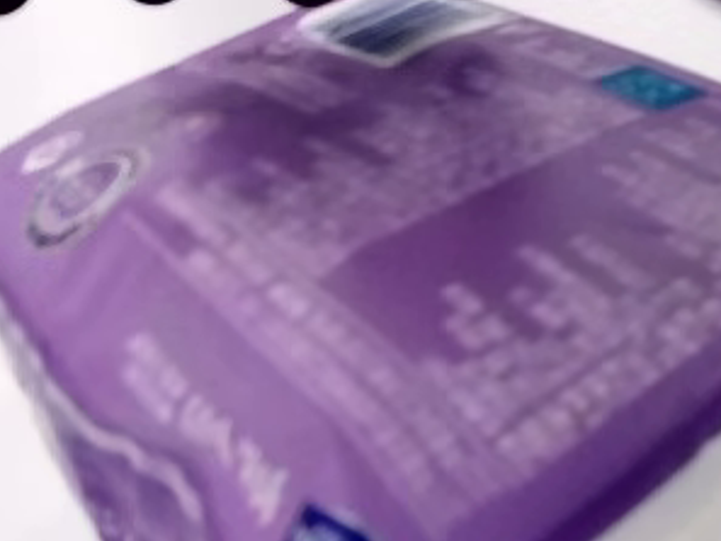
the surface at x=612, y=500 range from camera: 82 mm
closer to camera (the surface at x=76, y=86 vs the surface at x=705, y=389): The surface at x=705, y=389
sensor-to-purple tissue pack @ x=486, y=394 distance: 92 mm
